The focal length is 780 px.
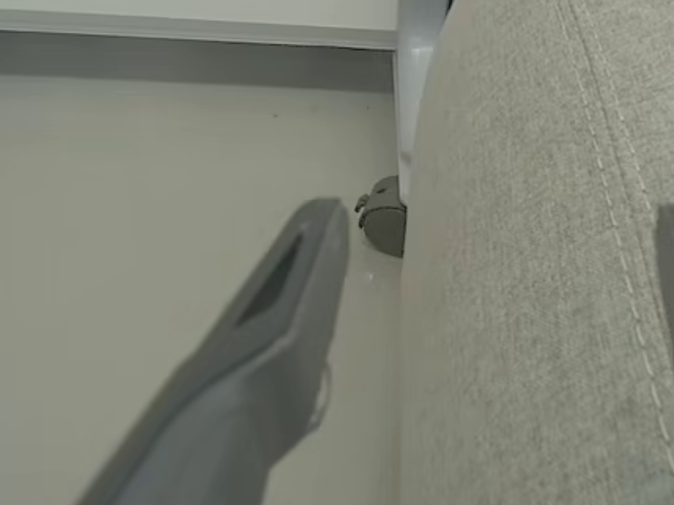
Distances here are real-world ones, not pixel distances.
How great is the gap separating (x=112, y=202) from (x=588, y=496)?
20.88 inches

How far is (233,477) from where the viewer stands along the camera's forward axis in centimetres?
7.9

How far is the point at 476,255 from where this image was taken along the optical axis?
8.51 inches

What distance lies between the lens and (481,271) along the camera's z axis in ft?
0.692

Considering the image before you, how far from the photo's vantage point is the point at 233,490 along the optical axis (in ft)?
0.260

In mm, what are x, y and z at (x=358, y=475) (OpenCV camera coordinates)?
(14, 130, 473)

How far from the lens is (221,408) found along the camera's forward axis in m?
0.081

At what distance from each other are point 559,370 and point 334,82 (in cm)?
58.4

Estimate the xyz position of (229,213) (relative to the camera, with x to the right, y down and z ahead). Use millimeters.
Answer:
(-80, -31, 611)

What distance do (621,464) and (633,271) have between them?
0.041 meters

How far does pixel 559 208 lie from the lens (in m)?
0.189

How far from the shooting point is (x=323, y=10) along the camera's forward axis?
0.642m

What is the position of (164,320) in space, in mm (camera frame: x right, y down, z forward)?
(-112, 44, 548)

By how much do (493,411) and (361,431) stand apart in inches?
12.46

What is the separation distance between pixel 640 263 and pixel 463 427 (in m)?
0.063

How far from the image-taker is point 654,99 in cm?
18.6

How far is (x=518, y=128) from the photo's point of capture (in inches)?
8.71
